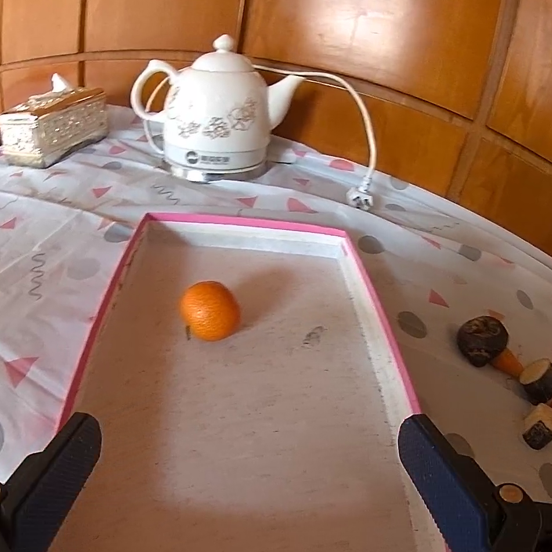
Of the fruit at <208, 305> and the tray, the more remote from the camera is the fruit.
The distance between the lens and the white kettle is 383 millimetres.
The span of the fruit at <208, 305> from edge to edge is 33 millimetres.
